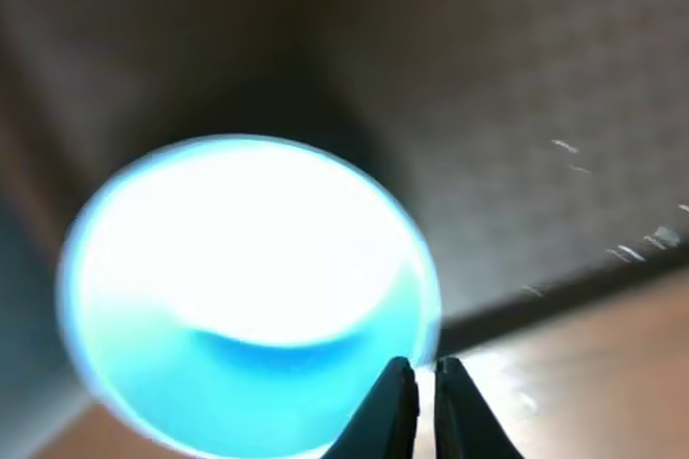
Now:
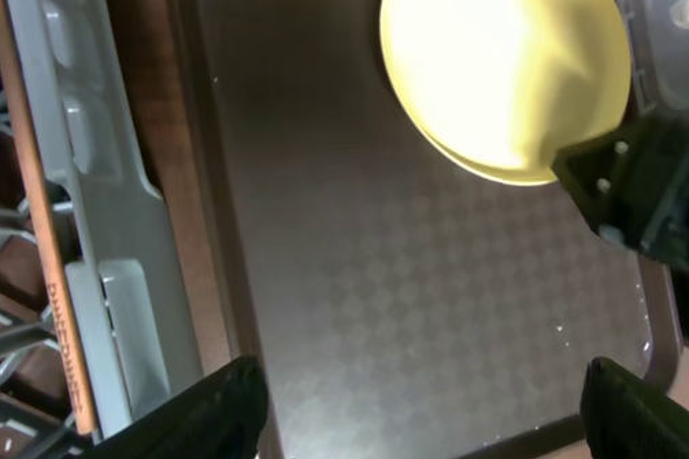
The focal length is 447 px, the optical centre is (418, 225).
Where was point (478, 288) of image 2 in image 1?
[421, 95]
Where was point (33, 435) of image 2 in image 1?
out of view
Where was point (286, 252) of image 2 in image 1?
[98, 72]
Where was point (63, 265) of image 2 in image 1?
out of view
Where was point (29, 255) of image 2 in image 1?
out of view
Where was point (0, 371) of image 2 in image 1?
out of view
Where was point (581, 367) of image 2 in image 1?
[606, 204]
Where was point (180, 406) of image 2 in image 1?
on the gripper
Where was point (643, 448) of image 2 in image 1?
on the gripper
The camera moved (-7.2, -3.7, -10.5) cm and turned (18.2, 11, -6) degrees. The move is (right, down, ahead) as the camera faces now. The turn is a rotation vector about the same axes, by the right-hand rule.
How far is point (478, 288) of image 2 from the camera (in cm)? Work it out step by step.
In image 1: (421, 95)
Lens distortion: small
Without the rotation = (421, 95) rotated by (-18.2, -11, 6) degrees = (341, 236)
Shift in x = 341 - 478 = -137 px
Pixels from centre = 341 - 418 = -77 px
Depth = (focal length * move right - pixels from centre * move ahead) / shift = (447 * (-7.2) - (-77) * (-10.5)) / (-137) = (-3218.4 - 808.5) / (-137) = -4026.9 / (-137) = 29.4 cm
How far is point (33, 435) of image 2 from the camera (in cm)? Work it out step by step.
In image 1: out of view, so can't triangulate
Estimated depth: about 21.0 cm
